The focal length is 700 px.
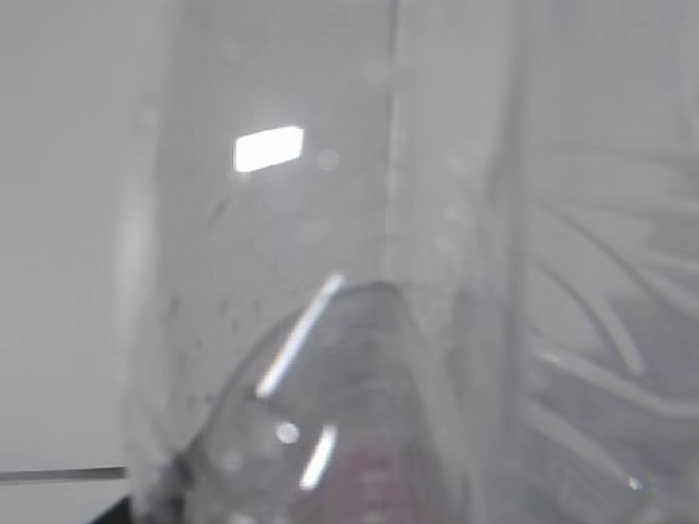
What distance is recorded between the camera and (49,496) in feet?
1.305

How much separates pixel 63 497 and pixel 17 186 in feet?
0.560

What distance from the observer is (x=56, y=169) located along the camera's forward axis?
15.68 inches

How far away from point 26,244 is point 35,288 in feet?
0.081

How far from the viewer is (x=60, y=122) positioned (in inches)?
15.60

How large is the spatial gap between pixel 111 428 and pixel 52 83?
7.56 inches

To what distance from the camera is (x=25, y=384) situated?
0.397 metres

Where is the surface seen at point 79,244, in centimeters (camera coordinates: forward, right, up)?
(40.0, -14.9, 1.0)

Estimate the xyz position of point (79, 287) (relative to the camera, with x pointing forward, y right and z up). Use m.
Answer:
(0.400, -0.148, -0.013)

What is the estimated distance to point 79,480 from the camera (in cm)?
39.9

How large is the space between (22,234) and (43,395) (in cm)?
8.9

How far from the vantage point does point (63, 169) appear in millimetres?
398

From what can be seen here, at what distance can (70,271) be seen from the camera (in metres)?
0.399

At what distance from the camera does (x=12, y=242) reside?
39.8 cm

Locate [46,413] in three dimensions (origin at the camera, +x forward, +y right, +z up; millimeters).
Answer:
(398, -163, -81)

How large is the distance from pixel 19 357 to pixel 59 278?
4.7cm

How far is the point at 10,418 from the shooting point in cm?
39.7
